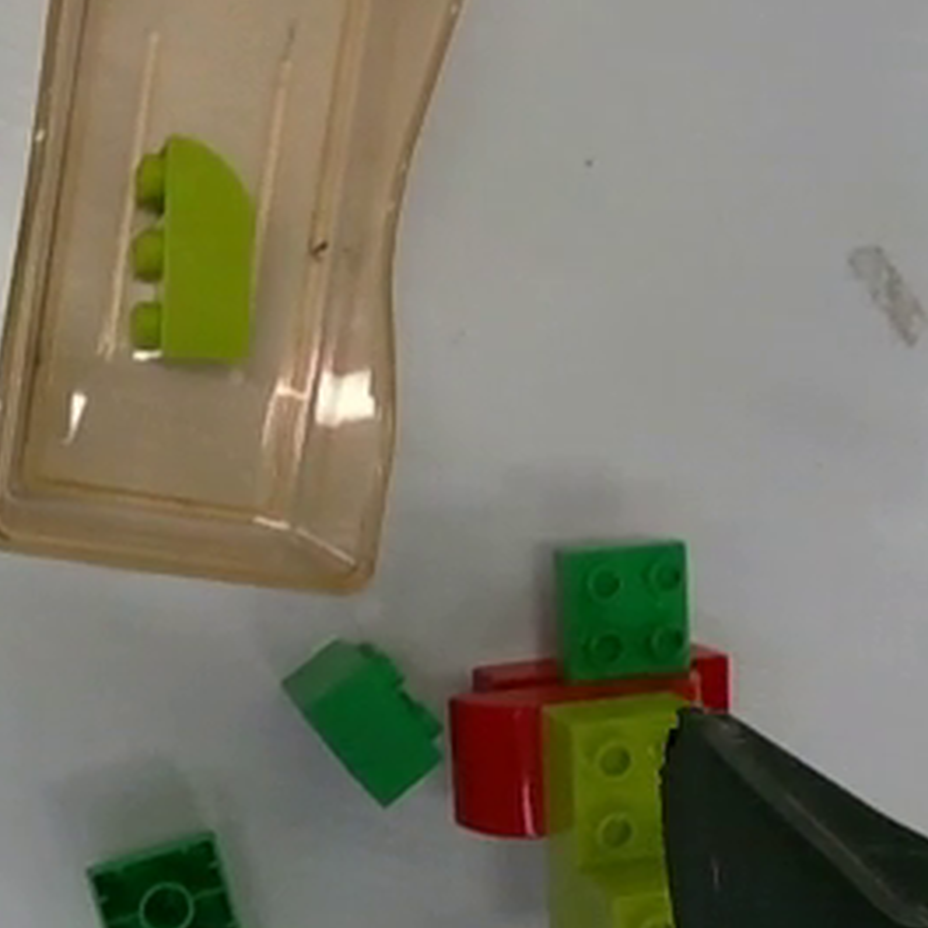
The yellow-green lego at (197, 250) measures 2.6 centimeters across.
The yellow-green lego at (197, 250) is at a depth of 29.7 centimeters.
